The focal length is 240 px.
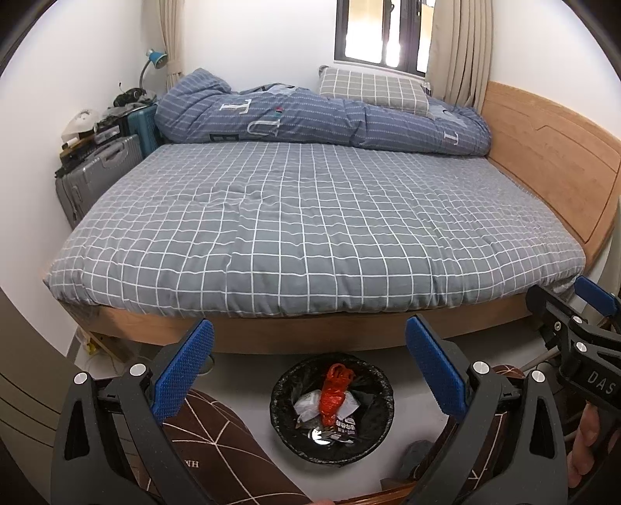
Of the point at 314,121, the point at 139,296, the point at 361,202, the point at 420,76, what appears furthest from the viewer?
the point at 420,76

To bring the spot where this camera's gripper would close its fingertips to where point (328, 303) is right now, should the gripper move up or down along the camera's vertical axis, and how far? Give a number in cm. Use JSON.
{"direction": "down", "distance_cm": 4.9}

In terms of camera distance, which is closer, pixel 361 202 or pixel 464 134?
pixel 361 202

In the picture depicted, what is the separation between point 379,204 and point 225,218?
1.267 ft

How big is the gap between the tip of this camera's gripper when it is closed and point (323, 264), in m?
0.293

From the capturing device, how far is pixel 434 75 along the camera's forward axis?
3.611 feet

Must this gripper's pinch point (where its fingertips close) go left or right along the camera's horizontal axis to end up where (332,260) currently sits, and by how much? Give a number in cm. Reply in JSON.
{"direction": "right", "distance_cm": 4.4}

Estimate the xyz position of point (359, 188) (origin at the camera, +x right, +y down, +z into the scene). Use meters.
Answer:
(0.147, -0.192, 0.663)

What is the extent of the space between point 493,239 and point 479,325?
267 millimetres

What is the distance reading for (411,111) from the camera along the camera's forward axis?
1.006m

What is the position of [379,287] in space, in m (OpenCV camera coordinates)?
(0.126, 0.058, 0.410)

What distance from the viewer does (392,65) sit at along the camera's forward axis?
1171mm

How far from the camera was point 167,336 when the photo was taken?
50.2 cm

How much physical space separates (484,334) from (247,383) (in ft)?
3.418

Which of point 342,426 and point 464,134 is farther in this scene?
point 464,134

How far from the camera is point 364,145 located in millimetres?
1032

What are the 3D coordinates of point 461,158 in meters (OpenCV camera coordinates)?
(0.930, -0.588, 1.145)

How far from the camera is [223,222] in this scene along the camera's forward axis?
50.5cm

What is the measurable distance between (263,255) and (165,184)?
51.0 centimetres

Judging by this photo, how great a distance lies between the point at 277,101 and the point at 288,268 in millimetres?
902

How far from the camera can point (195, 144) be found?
102.5 cm

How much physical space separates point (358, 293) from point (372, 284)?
30 millimetres

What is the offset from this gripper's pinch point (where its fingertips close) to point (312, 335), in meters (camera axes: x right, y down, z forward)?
(0.009, 0.139, 0.369)

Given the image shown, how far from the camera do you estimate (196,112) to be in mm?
948

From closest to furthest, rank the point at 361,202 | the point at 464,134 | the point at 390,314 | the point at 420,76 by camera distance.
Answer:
the point at 390,314 → the point at 361,202 → the point at 464,134 → the point at 420,76

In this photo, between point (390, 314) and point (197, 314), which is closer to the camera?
point (197, 314)

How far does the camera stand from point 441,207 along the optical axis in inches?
24.76
